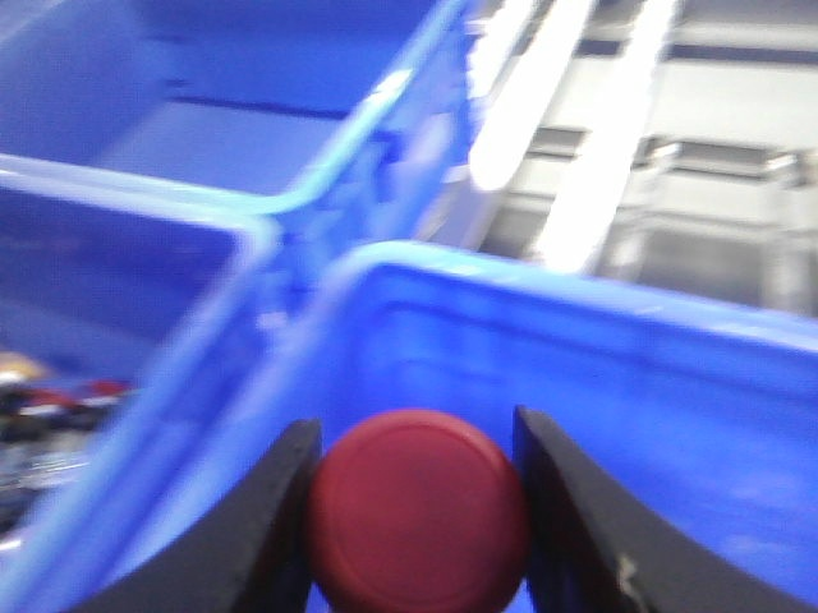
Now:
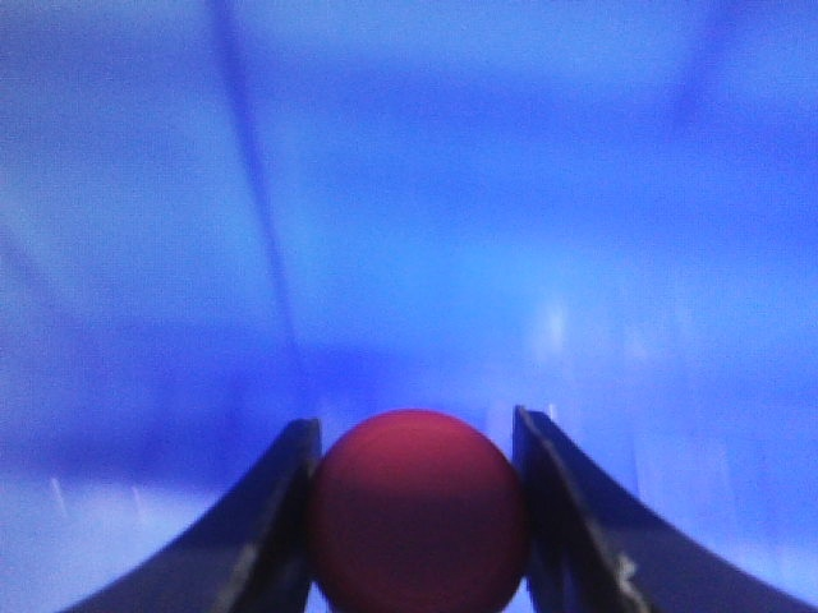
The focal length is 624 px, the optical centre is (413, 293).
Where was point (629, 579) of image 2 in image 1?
on the gripper
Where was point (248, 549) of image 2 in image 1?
on the gripper
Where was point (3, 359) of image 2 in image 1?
hidden
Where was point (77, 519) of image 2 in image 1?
hidden
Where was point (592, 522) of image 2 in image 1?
on the gripper
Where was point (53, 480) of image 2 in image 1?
hidden
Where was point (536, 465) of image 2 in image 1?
on the gripper
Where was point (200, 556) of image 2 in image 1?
on the gripper
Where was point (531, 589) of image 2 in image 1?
on the gripper
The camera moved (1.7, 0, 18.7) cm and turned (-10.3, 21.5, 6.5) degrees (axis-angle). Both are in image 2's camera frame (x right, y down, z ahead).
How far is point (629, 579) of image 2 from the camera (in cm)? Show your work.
In image 1: it moves with the camera, so can't triangulate
Depth by eye ≈ 6.6 cm
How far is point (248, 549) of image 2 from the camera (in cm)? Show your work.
In image 1: it moves with the camera, so can't triangulate
Depth by eye ≈ 7.4 cm
